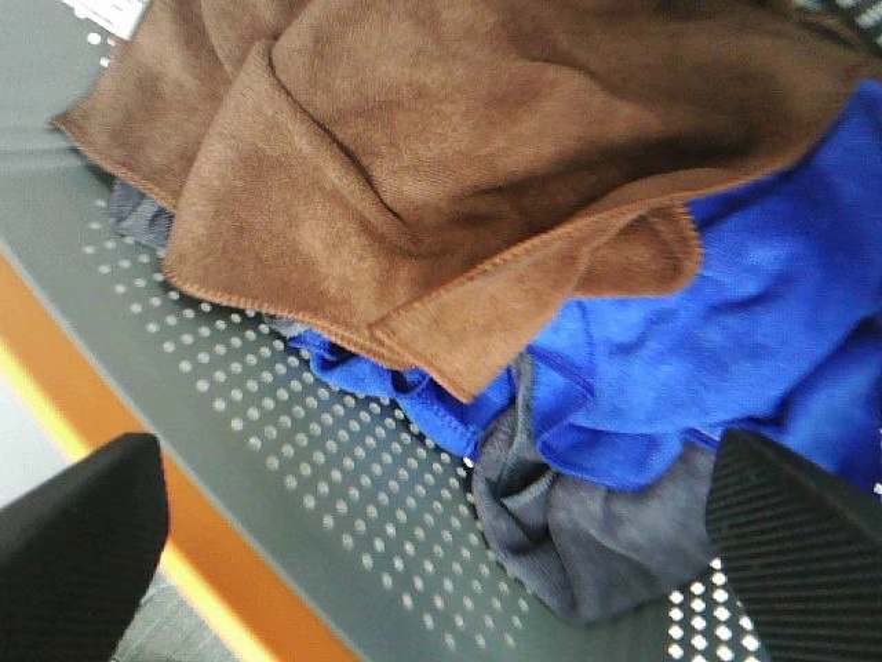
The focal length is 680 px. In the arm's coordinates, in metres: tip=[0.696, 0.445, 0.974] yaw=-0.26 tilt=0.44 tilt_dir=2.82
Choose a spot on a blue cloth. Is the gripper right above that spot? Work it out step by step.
Blue cloth: pixel (772, 304)
Spot straight below the gripper: (611, 263)
Offset right in the image: about 0.056 m
Offset up in the image: about -0.008 m
Image right, in the arm's axes = (cos(yaw), sin(yaw)) = (cos(-0.26), sin(-0.26)) = (0.966, -0.257)
Image up, in the arm's axes = (-sin(yaw), cos(yaw)) = (0.257, 0.966)
Move = offset right * image right + offset up * image up = 0.056 * (0.966, -0.257) + (-0.008) * (0.257, 0.966) = (0.052, -0.022) m
New position = tip + move = (0.696, 0.445) + (0.052, -0.022) = (0.748, 0.423) m
Length of the move = sqrt(0.052^2 + (-0.022)^2) = 0.056 m
Lined up (within 0.02 m)? 0.056 >= 0.02, so no
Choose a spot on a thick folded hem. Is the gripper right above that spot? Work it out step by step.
Thick folded hem: pixel (579, 248)
Spot straight below the gripper: (611, 263)
Offset right in the image: about -0.007 m
Offset up in the image: about 0.011 m
Image right, in the arm's axes = (cos(yaw), sin(yaw)) = (cos(-0.26), sin(-0.26)) = (0.966, -0.257)
Image up, in the arm's axes = (-sin(yaw), cos(yaw)) = (0.257, 0.966)
Move = offset right * image right + offset up * image up = -0.007 * (0.966, -0.257) + 0.011 * (0.257, 0.966) = (-0.004, 0.012) m
New position = tip + move = (0.696, 0.445) + (-0.004, 0.012) = (0.692, 0.457) m
Length of the move = sqrt((-0.004)^2 + 0.012^2) = 0.013 m
Lined up (within 0.02 m)? 0.013 < 0.02, so yes
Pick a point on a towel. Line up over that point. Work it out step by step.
Towel: pixel (455, 151)
Spot straight below the gripper: (611, 263)
Offset right in the image: about -0.055 m
Offset up in the image: about 0.041 m
Image right, in the arm's axes = (cos(yaw), sin(yaw)) = (cos(-0.26), sin(-0.26)) = (0.966, -0.257)
Image up, in the arm's axes = (-sin(yaw), cos(yaw)) = (0.257, 0.966)
Move = offset right * image right + offset up * image up = -0.055 * (0.966, -0.257) + 0.041 * (0.257, 0.966) = (-0.043, 0.054) m
New position = tip + move = (0.696, 0.445) + (-0.043, 0.054) = (0.653, 0.499) m
Length of the move = sqrt((-0.043)^2 + 0.054^2) = 0.069 m
Lined up already (within 0.02 m)? 0.069 >= 0.02, so no
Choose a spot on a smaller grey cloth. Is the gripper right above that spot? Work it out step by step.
Smaller grey cloth: pixel (579, 538)
Spot straight below the gripper: (611, 263)
Offset right in the image: about 0.001 m
Offset up in the image: about -0.119 m
Image right, in the arm's axes = (cos(yaw), sin(yaw)) = (cos(-0.26), sin(-0.26)) = (0.966, -0.257)
Image up, in the arm's axes = (-sin(yaw), cos(yaw)) = (0.257, 0.966)
Move = offset right * image right + offset up * image up = 0.001 * (0.966, -0.257) + (-0.119) * (0.257, 0.966) = (-0.030, -0.115) m
New position = tip + move = (0.696, 0.445) + (-0.030, -0.115) = (0.666, 0.330) m
Length of the move = sqrt((-0.030)^2 + (-0.115)^2) = 0.119 m
Lined up (within 0.02 m)? 0.119 >= 0.02, so no
